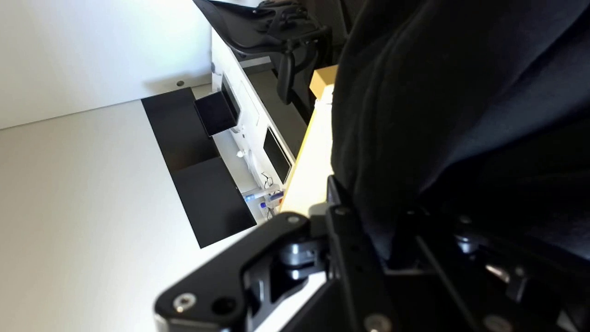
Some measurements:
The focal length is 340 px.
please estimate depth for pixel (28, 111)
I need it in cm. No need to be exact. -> 192
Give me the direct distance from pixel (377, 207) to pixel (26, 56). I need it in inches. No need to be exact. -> 85
